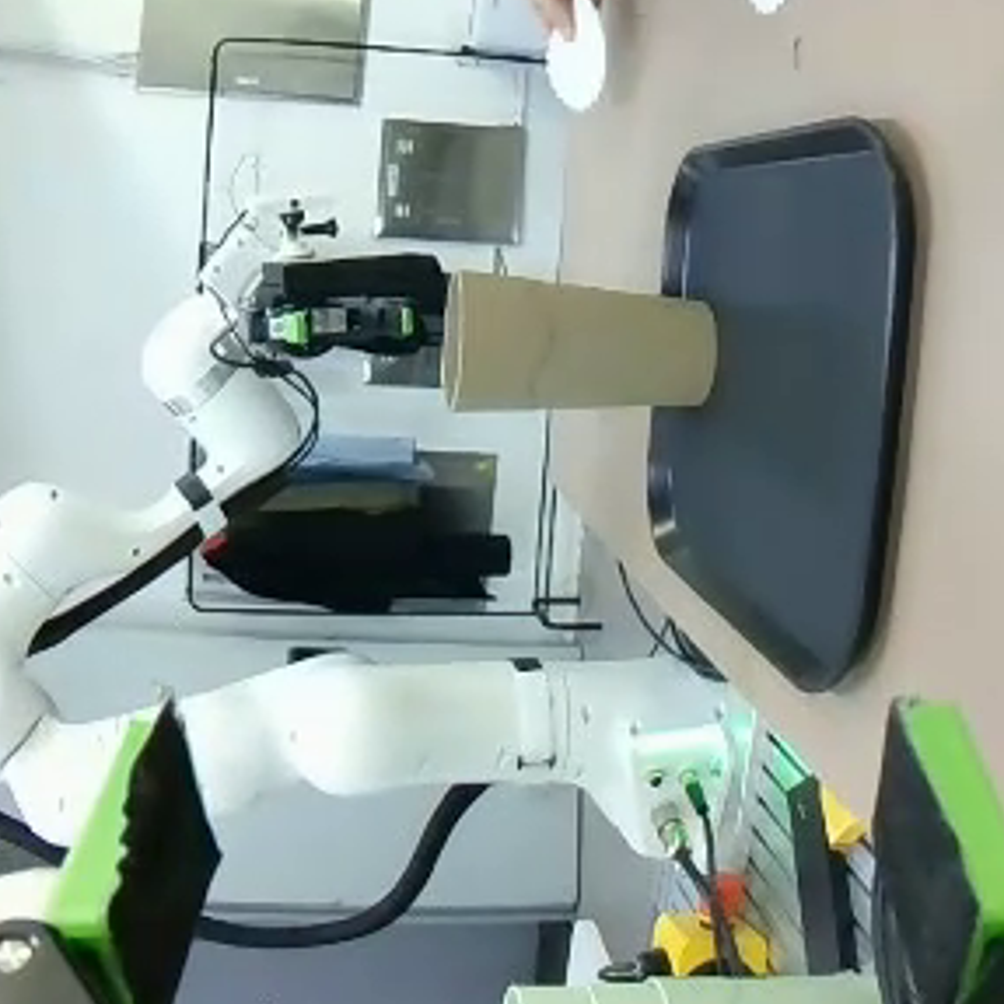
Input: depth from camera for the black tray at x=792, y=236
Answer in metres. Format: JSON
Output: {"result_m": 0.639}
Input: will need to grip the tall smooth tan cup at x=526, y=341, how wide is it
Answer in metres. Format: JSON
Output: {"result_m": 0.070}
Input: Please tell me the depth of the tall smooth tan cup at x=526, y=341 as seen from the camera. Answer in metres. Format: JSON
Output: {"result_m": 0.722}
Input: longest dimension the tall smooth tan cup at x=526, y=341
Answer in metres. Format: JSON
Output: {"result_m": 0.162}
